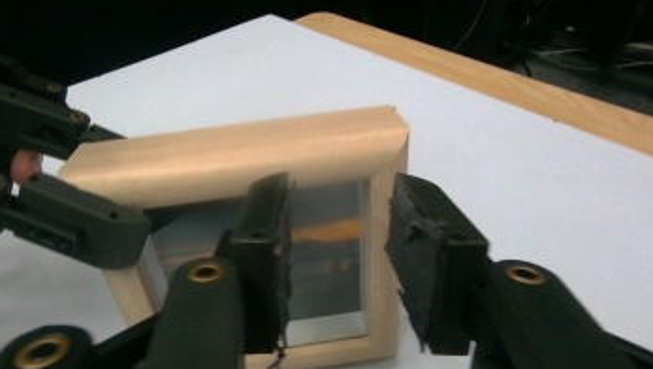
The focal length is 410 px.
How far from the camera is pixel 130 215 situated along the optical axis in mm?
119

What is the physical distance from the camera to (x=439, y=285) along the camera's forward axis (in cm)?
7.7

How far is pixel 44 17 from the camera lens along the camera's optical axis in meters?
0.728

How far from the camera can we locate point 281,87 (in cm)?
42.0

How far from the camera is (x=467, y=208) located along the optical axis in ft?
0.931

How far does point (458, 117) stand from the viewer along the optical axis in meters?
0.366

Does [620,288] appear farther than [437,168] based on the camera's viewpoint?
No

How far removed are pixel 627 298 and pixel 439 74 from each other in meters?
0.303

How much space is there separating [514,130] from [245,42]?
33.4 cm

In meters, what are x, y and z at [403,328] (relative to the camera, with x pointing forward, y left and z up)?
(0.217, -0.040, -0.076)

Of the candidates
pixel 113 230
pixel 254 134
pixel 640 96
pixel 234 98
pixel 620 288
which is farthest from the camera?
pixel 640 96

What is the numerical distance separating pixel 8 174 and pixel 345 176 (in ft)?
0.498

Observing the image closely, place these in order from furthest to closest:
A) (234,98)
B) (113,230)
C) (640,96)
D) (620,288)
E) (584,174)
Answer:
(640,96) → (234,98) → (584,174) → (620,288) → (113,230)

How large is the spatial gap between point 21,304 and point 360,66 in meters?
0.365

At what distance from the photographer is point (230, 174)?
12.3cm

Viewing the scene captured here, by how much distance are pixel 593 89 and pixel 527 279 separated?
175.9 centimetres

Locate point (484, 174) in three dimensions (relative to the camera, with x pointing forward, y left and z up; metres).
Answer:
(0.308, -0.116, 0.008)

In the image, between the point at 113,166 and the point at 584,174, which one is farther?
the point at 584,174

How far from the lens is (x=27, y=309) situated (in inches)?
8.98

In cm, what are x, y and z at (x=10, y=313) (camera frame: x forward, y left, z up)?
(22.6, 18.6, -7.6)

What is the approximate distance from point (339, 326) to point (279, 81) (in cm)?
30.0

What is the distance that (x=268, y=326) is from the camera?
76mm

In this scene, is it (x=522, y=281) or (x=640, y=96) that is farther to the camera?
(x=640, y=96)
